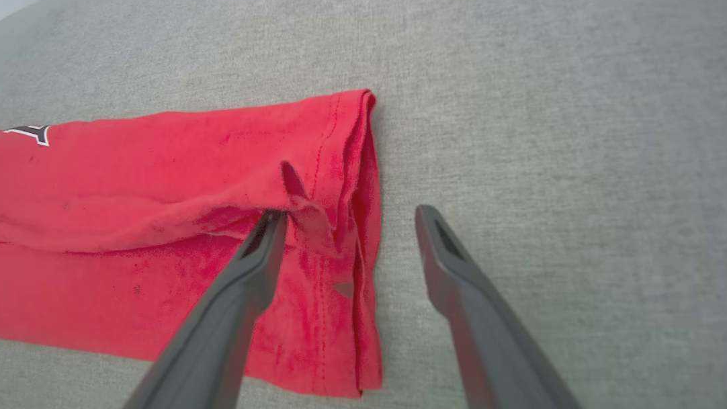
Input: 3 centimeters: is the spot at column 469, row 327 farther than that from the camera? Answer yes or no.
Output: yes
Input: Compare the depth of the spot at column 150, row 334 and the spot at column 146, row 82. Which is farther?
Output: the spot at column 146, row 82
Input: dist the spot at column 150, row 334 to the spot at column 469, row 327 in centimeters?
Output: roughly 15.4 centimeters
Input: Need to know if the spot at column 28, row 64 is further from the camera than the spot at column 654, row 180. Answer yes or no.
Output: yes
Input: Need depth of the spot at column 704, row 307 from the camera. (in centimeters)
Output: roughly 10.9 centimeters
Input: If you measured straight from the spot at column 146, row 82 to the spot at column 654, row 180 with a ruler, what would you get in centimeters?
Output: roughly 28.4 centimeters
